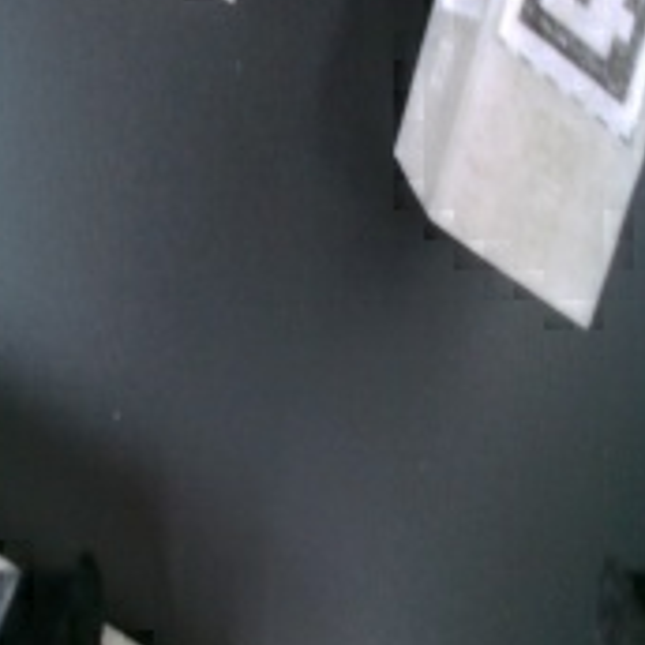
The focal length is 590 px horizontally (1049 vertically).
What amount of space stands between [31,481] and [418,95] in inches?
3.79

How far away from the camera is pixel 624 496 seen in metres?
0.145

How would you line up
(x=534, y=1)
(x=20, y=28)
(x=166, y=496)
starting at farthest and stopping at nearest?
1. (x=166, y=496)
2. (x=20, y=28)
3. (x=534, y=1)

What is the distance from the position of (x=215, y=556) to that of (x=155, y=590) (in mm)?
15

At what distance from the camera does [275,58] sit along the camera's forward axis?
4.69 inches

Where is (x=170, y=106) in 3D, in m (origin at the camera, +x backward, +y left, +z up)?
(-0.119, 0.031, 0.025)

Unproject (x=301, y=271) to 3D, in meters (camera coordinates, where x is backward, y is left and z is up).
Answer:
(-0.128, 0.004, 0.006)

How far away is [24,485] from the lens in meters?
0.132

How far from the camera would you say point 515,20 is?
9.2 cm

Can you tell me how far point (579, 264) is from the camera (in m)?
0.099

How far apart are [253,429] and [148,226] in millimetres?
34

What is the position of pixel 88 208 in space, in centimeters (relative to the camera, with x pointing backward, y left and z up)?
(-12.2, 4.9, 1.3)

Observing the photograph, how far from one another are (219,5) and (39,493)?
0.073 m

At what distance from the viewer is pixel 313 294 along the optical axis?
129 millimetres

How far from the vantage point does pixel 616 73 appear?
0.095m

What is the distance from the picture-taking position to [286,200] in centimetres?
12.5

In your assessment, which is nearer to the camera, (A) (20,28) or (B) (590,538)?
(A) (20,28)

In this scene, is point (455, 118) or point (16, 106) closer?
point (455, 118)

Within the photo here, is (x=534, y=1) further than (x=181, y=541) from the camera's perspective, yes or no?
No

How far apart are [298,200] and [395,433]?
38 mm

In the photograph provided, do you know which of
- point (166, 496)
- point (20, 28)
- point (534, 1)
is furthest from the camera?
point (166, 496)

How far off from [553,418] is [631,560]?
1.24 inches

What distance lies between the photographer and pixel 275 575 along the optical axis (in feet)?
0.464
